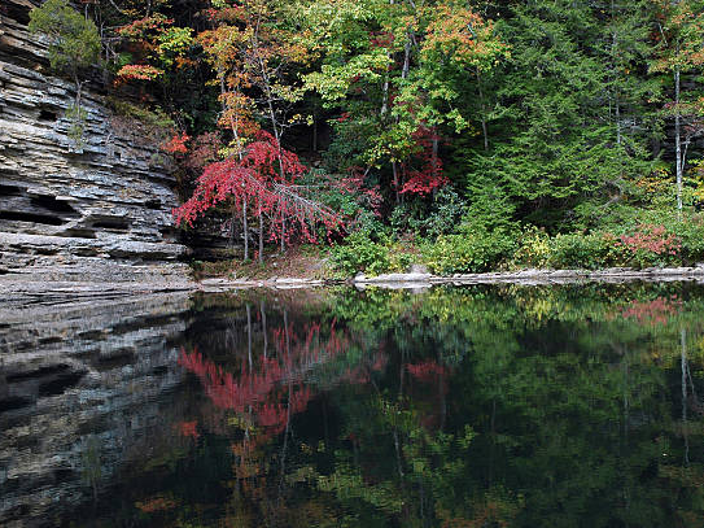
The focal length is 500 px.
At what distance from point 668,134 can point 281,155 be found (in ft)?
48.6

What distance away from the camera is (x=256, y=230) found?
58.6 ft

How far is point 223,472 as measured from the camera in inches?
104

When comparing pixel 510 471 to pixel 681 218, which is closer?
pixel 510 471

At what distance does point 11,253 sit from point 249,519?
12238mm

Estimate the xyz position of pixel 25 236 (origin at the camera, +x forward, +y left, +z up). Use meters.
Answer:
(12.16, 7.88, 0.66)

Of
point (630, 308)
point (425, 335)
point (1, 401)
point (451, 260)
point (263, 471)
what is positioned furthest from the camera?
point (451, 260)

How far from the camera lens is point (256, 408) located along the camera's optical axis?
374 cm

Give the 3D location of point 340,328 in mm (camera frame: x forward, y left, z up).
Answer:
(7002, 161, -914)

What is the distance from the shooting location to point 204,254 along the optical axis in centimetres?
1748

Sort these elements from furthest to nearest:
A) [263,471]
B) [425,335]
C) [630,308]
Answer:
[630,308], [425,335], [263,471]

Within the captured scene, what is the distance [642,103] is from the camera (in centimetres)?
1815

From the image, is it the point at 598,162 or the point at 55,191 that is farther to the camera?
the point at 598,162

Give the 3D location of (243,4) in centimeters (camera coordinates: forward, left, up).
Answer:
(1679, 366, 873)

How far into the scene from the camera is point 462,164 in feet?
61.0

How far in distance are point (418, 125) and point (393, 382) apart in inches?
528

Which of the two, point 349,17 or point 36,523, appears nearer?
point 36,523

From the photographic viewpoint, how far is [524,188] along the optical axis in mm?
16266

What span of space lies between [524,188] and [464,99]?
3.99 meters

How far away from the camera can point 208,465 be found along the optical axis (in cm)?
276

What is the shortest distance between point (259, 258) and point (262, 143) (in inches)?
151

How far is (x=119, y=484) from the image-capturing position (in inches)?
101

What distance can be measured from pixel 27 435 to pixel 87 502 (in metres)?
1.34
